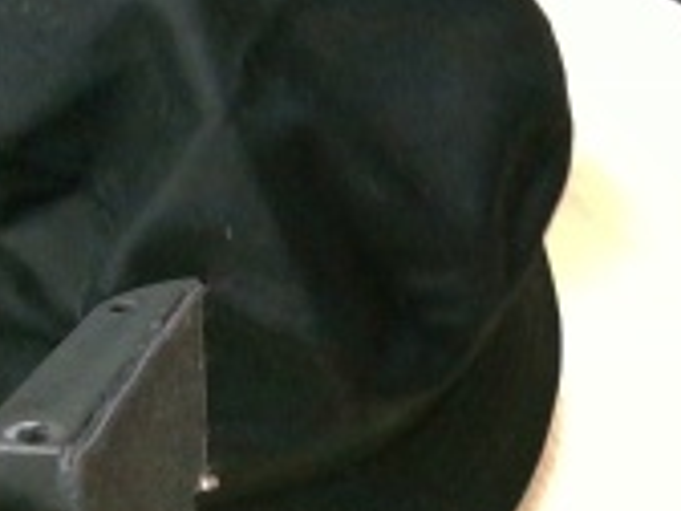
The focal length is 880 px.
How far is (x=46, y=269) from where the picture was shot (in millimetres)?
218

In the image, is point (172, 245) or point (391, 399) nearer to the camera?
point (172, 245)

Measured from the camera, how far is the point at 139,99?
0.193 metres

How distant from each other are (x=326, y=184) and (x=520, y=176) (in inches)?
2.31

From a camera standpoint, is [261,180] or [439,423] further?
[439,423]

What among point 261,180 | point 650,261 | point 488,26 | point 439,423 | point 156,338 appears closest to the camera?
point 156,338

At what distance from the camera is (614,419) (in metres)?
0.368

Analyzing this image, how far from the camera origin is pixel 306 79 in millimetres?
193

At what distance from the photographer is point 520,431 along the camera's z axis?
316mm

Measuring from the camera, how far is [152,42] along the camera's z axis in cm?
18.8

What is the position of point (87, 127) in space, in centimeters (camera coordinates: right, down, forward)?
(-5.7, -2.9, 20.2)

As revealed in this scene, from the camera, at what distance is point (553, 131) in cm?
23.1

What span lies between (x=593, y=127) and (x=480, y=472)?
0.792 feet

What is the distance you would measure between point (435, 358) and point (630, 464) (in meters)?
0.180

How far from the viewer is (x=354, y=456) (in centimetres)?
25.7

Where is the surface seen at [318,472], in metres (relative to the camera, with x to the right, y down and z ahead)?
(-0.006, 0.062, 0.252)

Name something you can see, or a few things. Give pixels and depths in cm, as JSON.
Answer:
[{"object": "hat", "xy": [245, 192], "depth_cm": 18.0}]

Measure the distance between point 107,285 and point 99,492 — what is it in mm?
124
